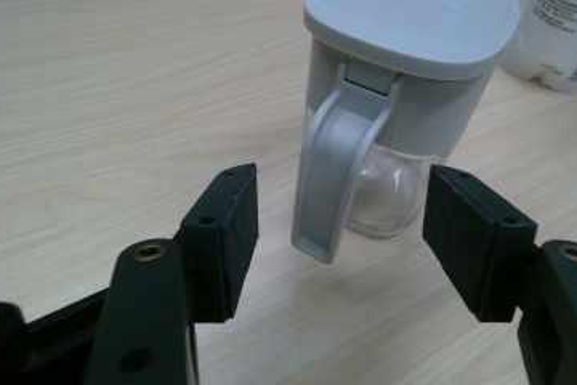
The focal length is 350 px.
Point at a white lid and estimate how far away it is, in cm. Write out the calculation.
Position in the image: (435, 39)
Edges: (319, 40), (508, 40)
Size in the image = 508 − 319 = 189 px
Real size ≈ 6.3 cm
Distance = focal length × real size / size in the image = 350 × 6.3 / 189 = 11.7 cm
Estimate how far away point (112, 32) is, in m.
0.31
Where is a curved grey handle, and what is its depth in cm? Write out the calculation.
Position in the image: (347, 124)
Edges: (304, 146), (359, 168)
Size in the image = √((359 − 304)² + (168 − 146)²) = 59 px
Real size ≈ 2.1 cm
Distance = focal length × real size / size in the image = 350 × 2.1 / 59 = 12.5 cm
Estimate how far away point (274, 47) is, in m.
0.32
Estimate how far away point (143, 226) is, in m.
0.19
